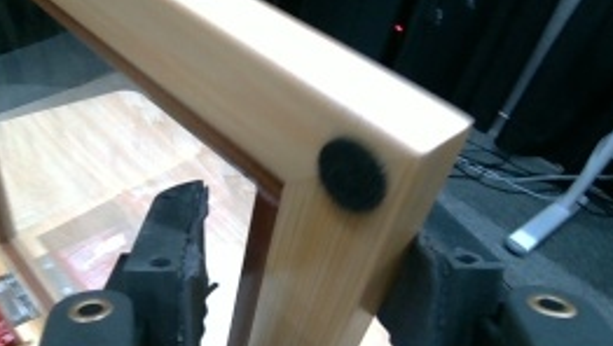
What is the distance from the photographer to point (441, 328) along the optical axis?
0.075 metres

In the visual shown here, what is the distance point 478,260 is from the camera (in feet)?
0.244

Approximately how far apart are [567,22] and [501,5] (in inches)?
8.53

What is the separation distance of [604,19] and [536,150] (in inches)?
20.66

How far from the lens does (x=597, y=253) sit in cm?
174.1

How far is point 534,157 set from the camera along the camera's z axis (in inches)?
83.56

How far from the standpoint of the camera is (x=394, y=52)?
1.612 metres

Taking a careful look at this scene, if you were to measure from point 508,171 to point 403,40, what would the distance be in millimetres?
748

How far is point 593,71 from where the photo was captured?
1.901 meters

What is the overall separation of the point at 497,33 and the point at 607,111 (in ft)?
1.531

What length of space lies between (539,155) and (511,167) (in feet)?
0.546

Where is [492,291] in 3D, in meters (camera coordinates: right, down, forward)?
(0.026, 0.017, 0.074)

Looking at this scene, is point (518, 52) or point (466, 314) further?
point (518, 52)

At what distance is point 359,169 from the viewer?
2.46 inches

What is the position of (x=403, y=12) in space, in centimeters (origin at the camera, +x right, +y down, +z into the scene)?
(27.6, -46.5, 153.3)

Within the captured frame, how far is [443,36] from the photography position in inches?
65.30

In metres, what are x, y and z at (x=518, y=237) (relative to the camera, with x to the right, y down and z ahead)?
(0.643, 0.199, 1.646)

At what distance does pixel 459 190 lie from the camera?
1831 millimetres

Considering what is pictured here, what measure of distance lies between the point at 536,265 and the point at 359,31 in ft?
2.907

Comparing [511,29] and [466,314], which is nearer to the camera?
[466,314]
